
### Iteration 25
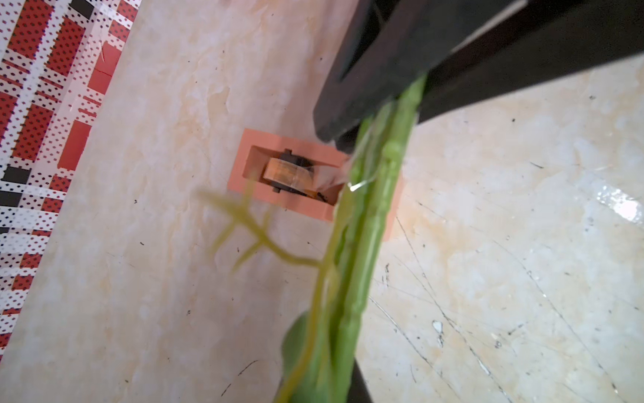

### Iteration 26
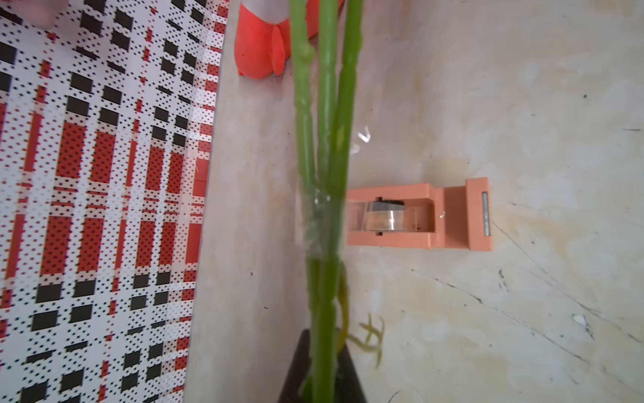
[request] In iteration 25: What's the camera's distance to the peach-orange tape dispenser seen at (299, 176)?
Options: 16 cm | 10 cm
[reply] 16 cm
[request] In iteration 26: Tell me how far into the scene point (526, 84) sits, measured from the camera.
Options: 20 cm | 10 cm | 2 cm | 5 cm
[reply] 20 cm
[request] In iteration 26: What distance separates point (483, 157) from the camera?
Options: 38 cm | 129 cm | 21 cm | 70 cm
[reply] 21 cm
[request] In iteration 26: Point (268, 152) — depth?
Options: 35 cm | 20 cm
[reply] 35 cm
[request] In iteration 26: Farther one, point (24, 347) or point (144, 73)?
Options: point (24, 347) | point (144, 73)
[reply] point (144, 73)
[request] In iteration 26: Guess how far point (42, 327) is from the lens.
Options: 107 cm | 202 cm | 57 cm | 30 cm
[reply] 30 cm
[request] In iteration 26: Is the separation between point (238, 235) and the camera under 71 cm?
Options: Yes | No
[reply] Yes
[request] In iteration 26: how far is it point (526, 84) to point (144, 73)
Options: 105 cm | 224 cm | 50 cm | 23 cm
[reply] 50 cm
